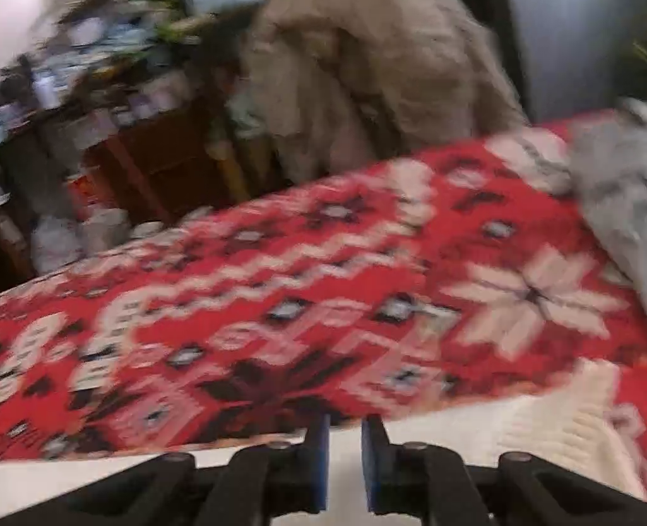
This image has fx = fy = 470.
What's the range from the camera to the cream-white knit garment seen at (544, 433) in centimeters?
14.6 cm

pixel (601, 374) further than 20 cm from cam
no

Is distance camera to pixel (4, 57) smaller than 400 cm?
yes

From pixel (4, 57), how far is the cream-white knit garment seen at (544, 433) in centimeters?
255.4 cm

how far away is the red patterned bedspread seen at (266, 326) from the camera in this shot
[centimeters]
29.3 cm

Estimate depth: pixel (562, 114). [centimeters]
129.1 cm

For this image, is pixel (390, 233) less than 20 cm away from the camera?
no

